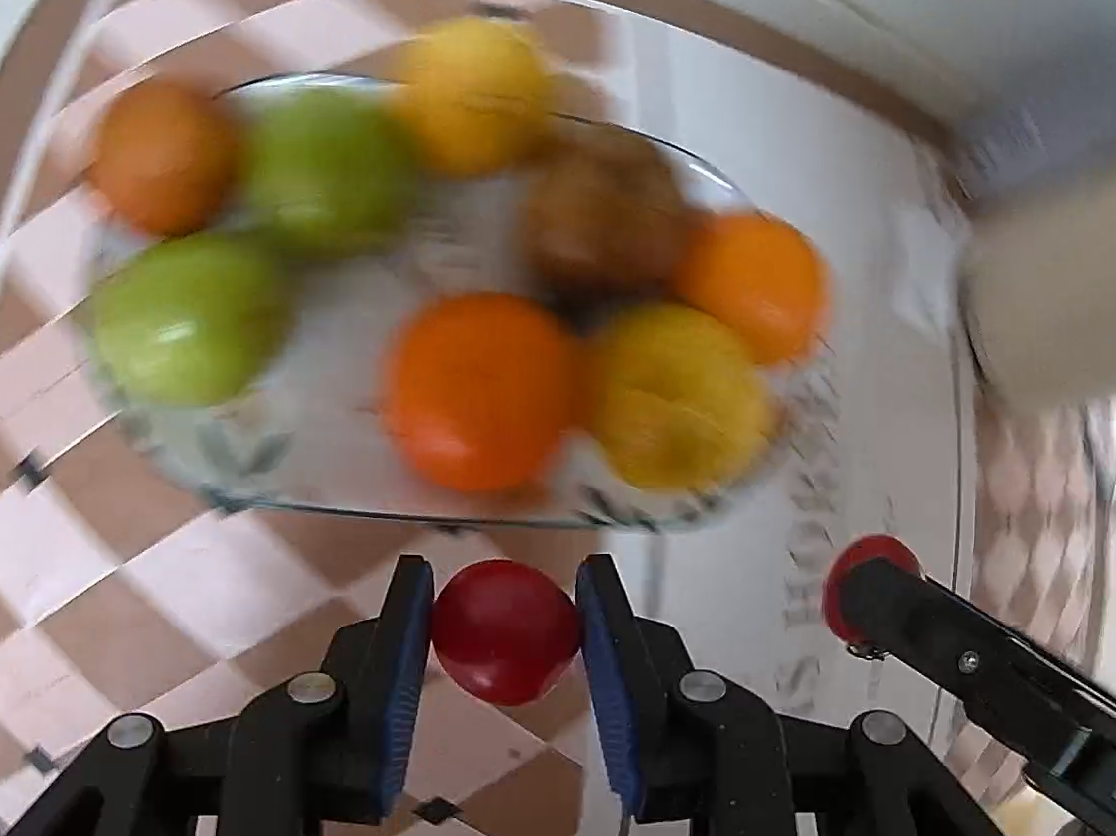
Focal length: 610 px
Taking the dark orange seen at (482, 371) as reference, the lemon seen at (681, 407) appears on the right side in the photo.
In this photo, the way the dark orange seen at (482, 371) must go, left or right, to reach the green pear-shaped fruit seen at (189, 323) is left.
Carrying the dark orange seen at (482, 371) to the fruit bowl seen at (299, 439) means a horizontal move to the left in the frame.
